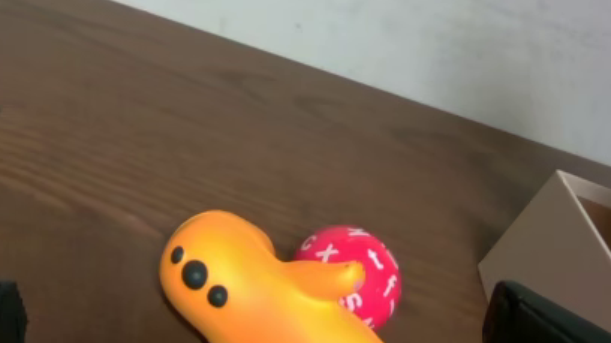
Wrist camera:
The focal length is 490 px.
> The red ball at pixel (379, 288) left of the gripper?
nope
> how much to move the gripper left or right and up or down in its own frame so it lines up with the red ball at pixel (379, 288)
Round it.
right 7 centimetres; down 12 centimetres
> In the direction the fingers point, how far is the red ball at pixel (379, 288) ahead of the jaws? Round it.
roughly 13 centimetres
